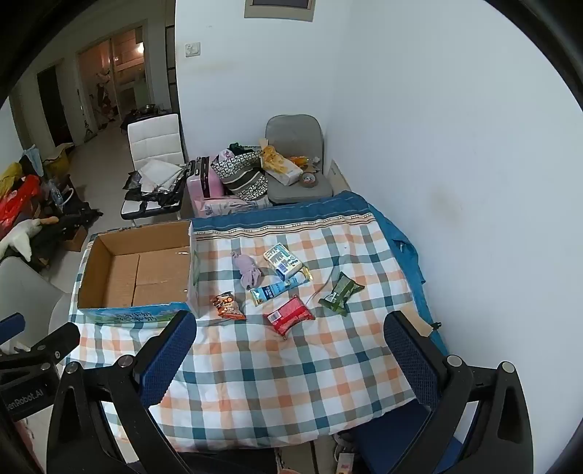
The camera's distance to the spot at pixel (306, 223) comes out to 0.726 m.
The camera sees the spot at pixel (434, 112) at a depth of 0.480 m.
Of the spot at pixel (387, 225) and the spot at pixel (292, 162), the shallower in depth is the spot at pixel (387, 225).
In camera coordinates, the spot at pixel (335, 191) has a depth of 1.360 m.
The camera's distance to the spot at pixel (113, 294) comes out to 0.500 m.
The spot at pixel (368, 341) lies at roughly 0.529 m from the camera.
